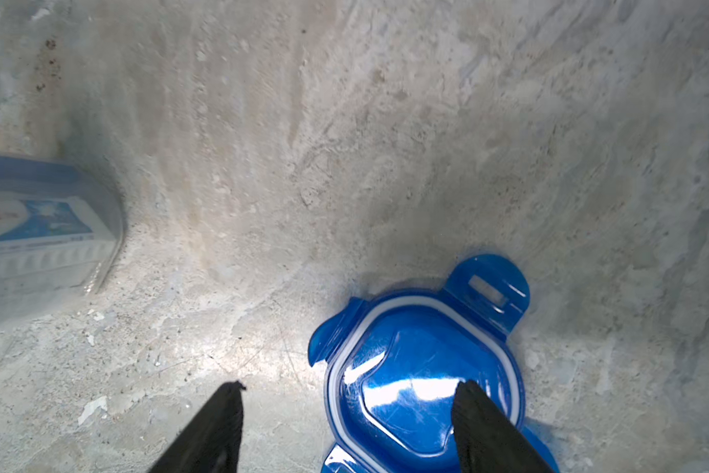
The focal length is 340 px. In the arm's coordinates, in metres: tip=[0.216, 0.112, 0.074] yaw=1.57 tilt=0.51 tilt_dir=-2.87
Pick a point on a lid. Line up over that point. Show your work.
Lid: at (408, 342)
Going straight down, the gripper lands at: (361, 332)
Error right in the picture ≈ 0.020 m
Error up in the picture ≈ -0.002 m
Picture right, in the arm's axes = (cos(yaw), sin(yaw)) = (cos(1.57), sin(1.57)) = (0.001, 1.000)
Picture up, in the arm's axes = (-sin(yaw), cos(yaw)) = (-1.000, 0.001)
Move = error right · picture right + error up · picture up = 0.020 · (0.001, 1.000) + (-0.002) · (-1.000, 0.001) = (0.002, 0.020) m
Target = tip + move = (0.216, 0.112) + (0.002, 0.020) = (0.218, 0.132) m
Length of the move = √(0.002² + 0.020²) = 0.02010 m
Lined up already (within 0.02 m)? 0.02010 ≥ 0.02, so no
